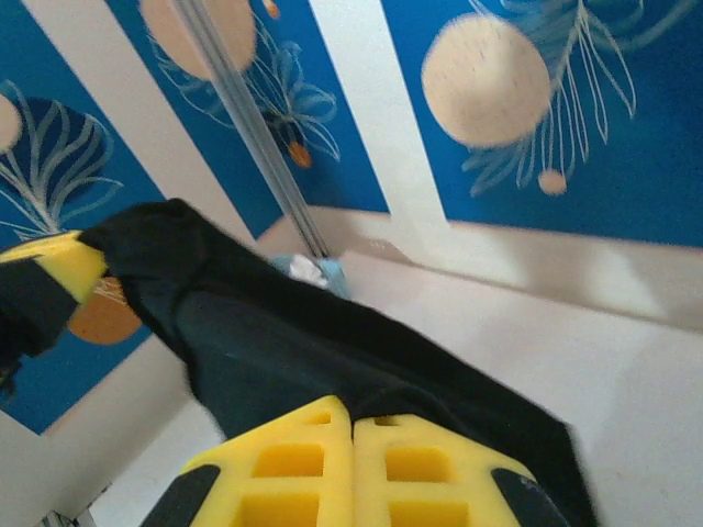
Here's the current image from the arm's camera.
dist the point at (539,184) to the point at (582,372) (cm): 26
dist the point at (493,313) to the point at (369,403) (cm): 68
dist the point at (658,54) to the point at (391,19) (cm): 31
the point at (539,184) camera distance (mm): 591
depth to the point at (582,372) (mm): 586
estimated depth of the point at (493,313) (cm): 72
